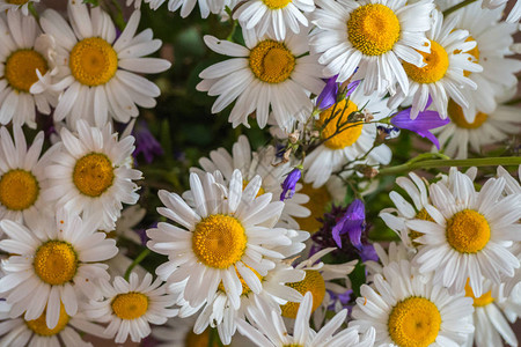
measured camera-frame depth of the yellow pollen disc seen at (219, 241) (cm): 30
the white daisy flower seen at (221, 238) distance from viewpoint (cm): 30
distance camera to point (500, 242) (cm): 31
